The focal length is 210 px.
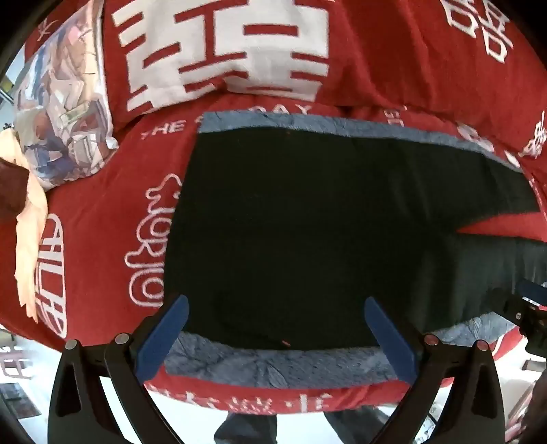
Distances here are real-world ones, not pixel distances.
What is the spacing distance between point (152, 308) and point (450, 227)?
36.0 centimetres

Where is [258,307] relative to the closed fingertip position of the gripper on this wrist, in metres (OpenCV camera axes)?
(-0.014, 0.034, 0.055)

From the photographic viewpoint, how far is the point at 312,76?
227 millimetres

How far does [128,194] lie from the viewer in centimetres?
23.3

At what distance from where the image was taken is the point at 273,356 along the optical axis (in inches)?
6.75

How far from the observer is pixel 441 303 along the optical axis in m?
0.165

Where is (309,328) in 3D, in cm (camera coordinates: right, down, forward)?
(3.3, 8.8, 17.9)

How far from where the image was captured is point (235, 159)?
23.6 cm

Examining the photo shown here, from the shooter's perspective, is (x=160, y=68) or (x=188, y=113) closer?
(x=160, y=68)

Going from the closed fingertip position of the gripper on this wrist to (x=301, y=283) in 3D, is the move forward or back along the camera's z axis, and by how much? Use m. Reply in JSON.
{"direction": "forward", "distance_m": 0.061}

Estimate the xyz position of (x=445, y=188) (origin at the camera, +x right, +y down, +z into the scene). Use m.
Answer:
(0.225, -0.058, 0.204)

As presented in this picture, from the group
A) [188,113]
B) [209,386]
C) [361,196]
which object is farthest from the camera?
[188,113]

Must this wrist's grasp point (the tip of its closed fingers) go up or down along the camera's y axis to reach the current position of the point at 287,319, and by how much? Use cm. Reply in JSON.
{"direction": "down", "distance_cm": 4.5}

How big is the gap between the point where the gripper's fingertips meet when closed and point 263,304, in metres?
0.065

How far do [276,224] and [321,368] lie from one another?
148 mm

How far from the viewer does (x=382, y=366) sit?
0.163 m

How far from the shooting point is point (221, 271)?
196 mm

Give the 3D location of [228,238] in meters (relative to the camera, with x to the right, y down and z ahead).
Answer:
(-0.044, 0.007, 0.204)

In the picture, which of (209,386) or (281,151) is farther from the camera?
(281,151)

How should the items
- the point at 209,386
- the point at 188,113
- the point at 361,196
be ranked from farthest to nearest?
the point at 188,113 > the point at 361,196 > the point at 209,386

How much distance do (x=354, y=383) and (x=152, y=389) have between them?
0.224 m

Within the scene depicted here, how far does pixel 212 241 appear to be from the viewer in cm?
20.4

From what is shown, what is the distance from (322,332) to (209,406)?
0.489 ft

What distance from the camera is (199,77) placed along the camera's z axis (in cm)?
22.3

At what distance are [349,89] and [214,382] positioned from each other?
0.405 meters

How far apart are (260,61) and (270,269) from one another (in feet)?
0.831

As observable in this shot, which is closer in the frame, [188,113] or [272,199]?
[272,199]
